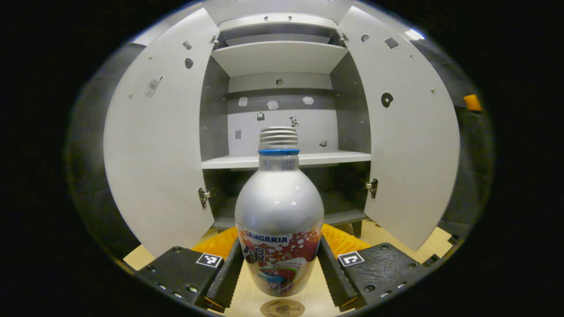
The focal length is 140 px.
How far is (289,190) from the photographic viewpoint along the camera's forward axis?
79mm

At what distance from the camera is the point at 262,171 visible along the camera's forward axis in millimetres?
90

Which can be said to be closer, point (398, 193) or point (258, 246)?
point (258, 246)

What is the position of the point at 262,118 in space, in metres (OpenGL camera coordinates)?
(-0.079, 0.202, -0.562)

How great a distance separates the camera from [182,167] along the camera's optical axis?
0.784 ft

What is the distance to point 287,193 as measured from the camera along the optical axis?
77 mm

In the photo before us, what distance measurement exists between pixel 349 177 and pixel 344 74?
1.435 feet

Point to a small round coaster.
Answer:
(282, 308)

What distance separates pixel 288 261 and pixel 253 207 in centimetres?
4.9

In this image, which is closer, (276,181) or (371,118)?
(276,181)

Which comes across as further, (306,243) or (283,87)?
(283,87)

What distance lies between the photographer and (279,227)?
0.218 feet

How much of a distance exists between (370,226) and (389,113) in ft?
1.384

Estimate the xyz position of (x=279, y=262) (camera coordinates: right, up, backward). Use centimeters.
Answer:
(-0.1, -7.5, -6.9)

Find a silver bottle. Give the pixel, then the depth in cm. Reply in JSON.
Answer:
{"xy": [279, 202], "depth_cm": 7.3}

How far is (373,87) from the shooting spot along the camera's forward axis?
0.256 metres

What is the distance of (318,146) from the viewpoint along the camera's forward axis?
0.588 metres

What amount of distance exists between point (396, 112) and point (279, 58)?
46.3 cm

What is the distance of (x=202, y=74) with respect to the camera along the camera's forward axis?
0.897 ft
